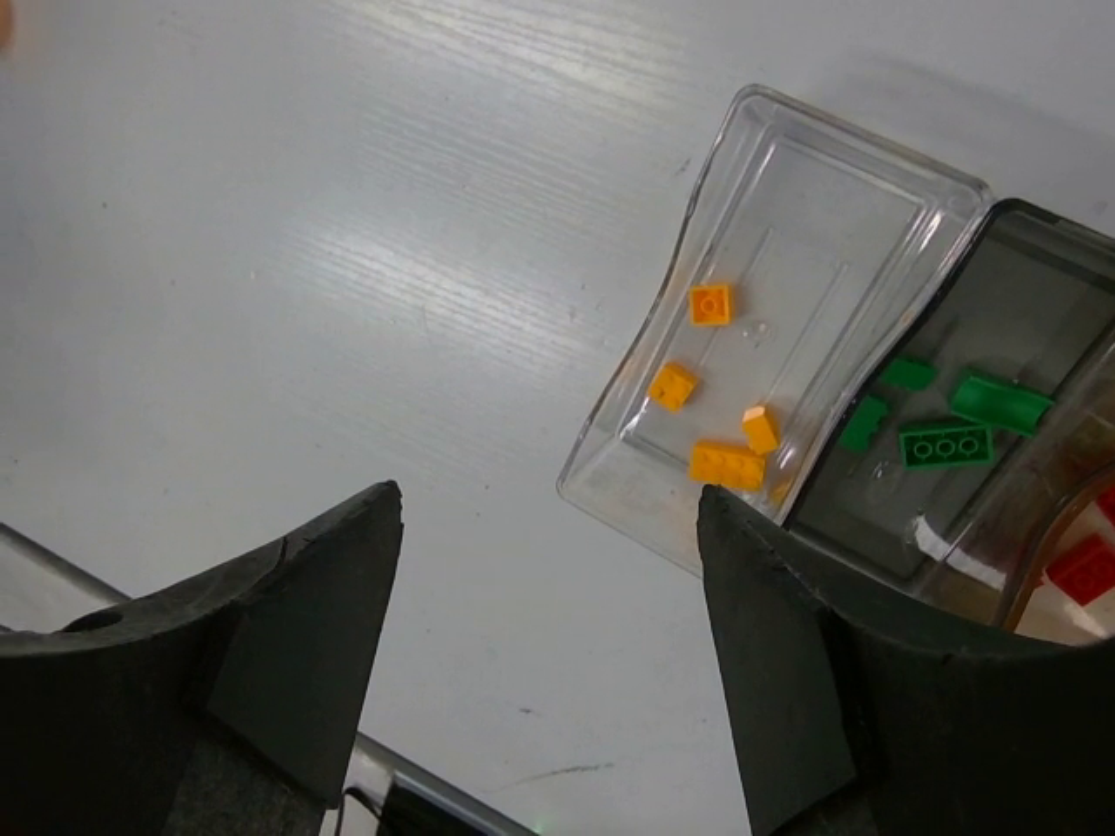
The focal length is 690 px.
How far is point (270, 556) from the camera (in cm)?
10.0
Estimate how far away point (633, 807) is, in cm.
39.6
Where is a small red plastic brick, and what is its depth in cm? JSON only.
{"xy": [1082, 573], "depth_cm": 26.3}
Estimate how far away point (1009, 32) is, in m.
0.229
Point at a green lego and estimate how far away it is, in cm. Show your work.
Position in the image: (946, 443)
Opposite edges: (944, 421), (948, 465)
Apparent size = sqrt((948 - 944)^2 + (465 - 421)^2) = 44 px
Physical size: about 1.8 cm
Distance from the camera = focal length * physical size / apparent size = 690 * 1.8 / 44 = 28.2 cm
